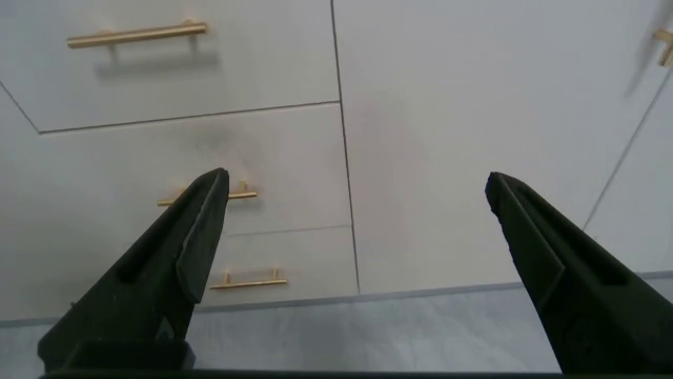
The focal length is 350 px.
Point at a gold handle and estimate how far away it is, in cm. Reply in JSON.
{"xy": [190, 27], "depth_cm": 34.5}
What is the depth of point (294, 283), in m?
0.705
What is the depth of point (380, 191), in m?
0.540
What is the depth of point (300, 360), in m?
0.739
